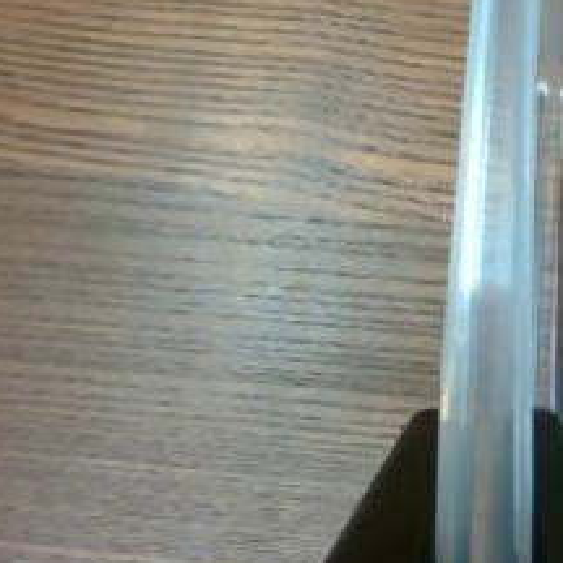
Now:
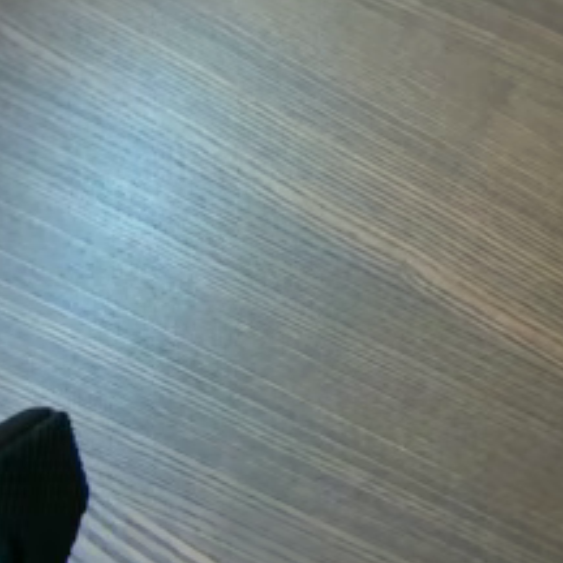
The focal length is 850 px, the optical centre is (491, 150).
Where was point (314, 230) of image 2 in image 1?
out of view
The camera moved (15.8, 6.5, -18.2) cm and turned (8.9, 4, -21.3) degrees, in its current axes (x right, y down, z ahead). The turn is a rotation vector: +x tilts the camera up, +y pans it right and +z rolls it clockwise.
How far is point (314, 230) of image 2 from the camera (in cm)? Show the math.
In image 1: out of view, so can't triangulate
Depth ≈ 34.3 cm
